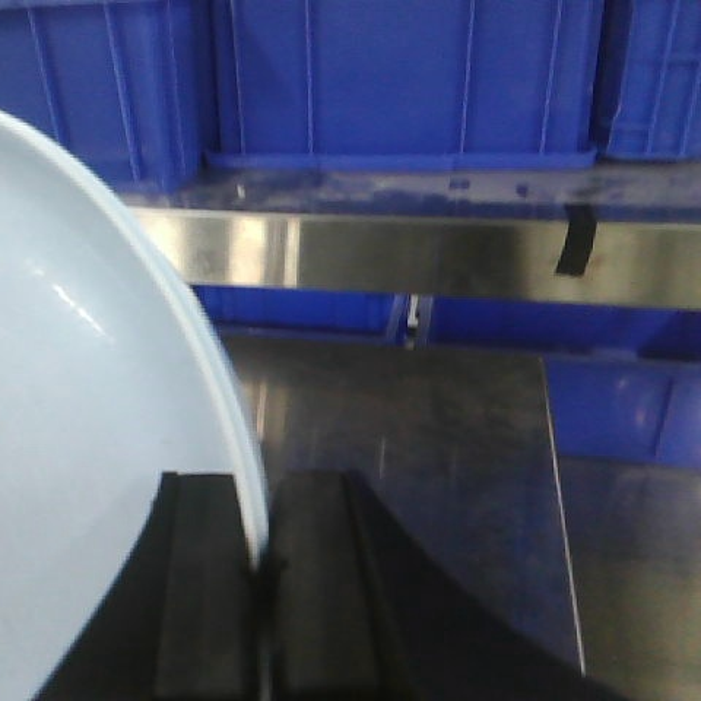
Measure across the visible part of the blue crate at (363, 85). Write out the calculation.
Real size ~ 31.8 cm
Endpoints: (219, 85), (592, 85)
Size in pixels = 592 - 219 = 373 px
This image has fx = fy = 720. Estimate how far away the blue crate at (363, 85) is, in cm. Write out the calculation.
Depth = focal length * real size / size in pixels = 720 * 31.8 / 373 = 61.4 cm
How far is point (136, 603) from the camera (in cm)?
8.4
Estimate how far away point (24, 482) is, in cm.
15.5
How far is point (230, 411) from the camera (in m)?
0.11
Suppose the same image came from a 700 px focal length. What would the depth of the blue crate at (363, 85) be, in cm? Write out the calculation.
Depth = focal length * real size / size in pixels = 700 * 31.8 / 373 = 59.7 cm
